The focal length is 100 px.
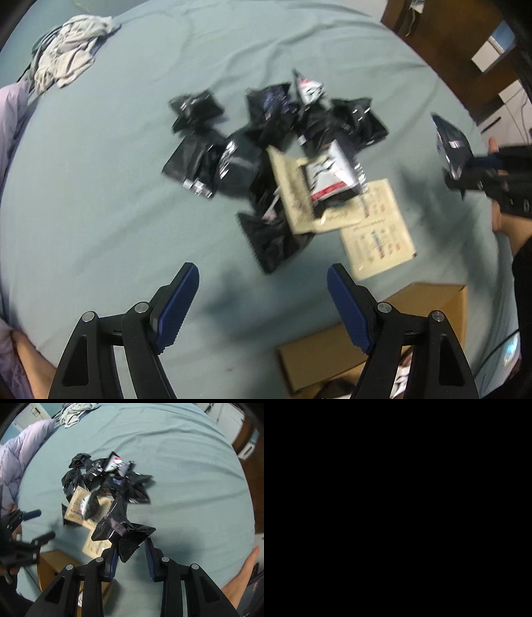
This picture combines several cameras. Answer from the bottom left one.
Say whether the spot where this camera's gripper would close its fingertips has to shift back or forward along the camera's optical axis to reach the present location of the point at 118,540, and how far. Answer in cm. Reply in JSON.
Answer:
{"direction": "back", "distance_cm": 3.2}

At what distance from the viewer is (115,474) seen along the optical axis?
164mm

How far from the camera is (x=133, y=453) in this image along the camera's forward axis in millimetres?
197

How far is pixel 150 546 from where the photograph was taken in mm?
92

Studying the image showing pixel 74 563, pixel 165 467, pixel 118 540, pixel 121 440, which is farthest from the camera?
pixel 121 440

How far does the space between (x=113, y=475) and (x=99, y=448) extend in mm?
121

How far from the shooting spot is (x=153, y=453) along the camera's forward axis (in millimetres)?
193

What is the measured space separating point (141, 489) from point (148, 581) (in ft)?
0.50

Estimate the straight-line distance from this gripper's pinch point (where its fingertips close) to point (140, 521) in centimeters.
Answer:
4.1

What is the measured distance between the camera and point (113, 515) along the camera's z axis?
0.10 metres

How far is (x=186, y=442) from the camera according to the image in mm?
196

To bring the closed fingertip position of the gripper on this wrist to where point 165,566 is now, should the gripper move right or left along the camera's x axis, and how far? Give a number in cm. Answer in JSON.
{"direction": "right", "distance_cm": 2.3}

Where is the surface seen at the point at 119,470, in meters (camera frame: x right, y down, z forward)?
(-0.023, -0.069, 0.165)

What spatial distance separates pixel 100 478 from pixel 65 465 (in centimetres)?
14.1

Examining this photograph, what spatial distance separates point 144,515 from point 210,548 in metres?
0.14

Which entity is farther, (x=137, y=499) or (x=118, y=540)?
(x=137, y=499)

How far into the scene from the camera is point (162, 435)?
20.7 centimetres

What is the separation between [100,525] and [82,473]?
0.533 feet

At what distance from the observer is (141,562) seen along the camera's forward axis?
148mm

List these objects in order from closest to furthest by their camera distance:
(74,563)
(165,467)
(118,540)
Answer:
(118,540) → (74,563) → (165,467)

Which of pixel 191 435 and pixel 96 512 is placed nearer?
pixel 96 512

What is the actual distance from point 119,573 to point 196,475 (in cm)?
23.5

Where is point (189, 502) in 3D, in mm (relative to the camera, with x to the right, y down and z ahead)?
(99, -15, 161)

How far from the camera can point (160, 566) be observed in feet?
0.23

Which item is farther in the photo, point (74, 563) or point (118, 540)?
point (74, 563)

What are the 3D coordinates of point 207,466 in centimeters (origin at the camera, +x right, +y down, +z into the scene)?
(17.3, -10.4, 17.5)

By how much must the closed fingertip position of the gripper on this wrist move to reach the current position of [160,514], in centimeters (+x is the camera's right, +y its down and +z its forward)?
(4.4, -3.2, 3.3)
